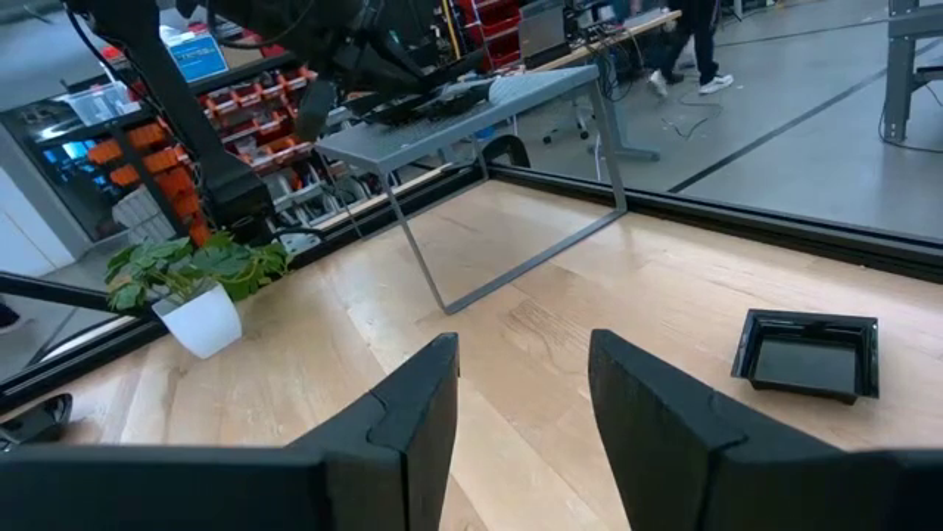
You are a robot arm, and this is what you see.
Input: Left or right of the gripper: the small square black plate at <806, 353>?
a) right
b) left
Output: a
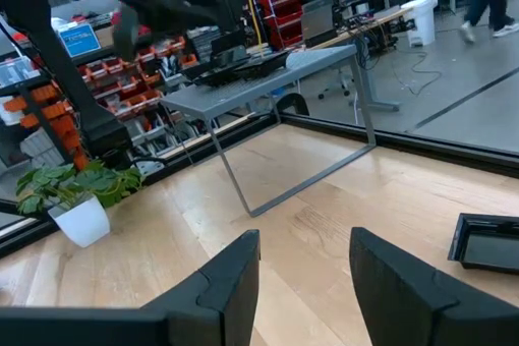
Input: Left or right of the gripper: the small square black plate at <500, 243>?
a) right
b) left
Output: a
